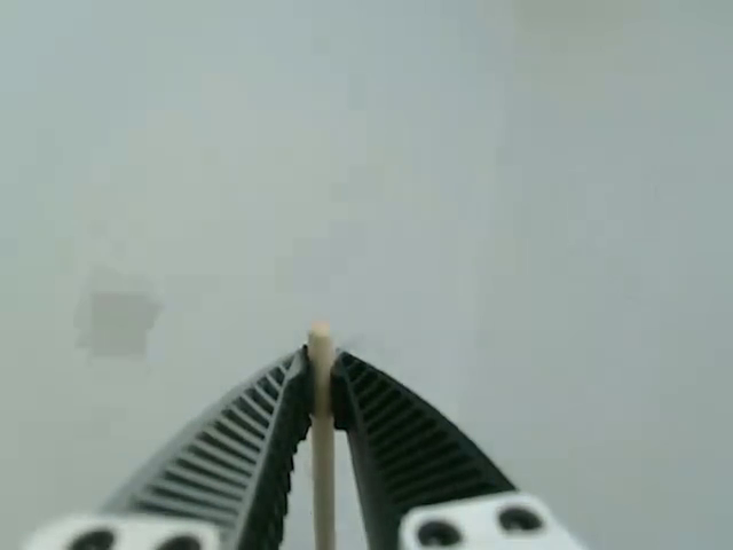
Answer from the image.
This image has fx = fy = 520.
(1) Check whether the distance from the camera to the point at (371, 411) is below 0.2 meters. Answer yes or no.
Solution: yes
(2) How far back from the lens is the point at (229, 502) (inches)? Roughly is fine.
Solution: 3 inches
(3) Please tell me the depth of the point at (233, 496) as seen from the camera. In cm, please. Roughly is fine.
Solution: 8 centimeters
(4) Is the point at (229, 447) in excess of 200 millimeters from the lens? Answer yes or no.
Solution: no
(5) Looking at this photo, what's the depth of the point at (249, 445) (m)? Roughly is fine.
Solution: 0.09 meters
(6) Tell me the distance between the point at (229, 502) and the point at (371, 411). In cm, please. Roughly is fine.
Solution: 3 centimeters
